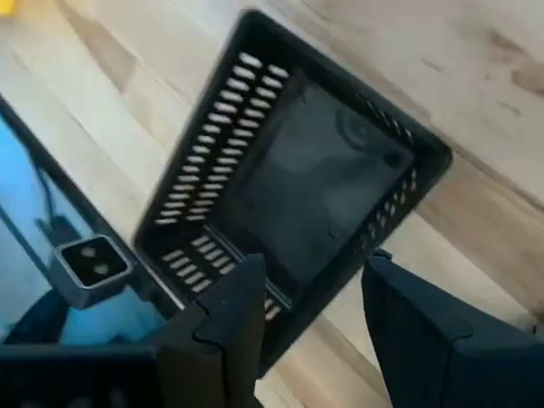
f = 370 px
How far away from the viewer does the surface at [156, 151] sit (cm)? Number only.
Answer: 27.6
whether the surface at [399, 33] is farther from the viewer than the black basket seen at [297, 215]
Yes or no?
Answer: No.
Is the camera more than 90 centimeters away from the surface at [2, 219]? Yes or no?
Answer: No.
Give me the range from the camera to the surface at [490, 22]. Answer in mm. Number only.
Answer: 163
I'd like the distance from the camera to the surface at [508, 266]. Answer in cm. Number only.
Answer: 17.6
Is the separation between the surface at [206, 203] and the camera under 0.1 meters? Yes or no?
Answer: No.
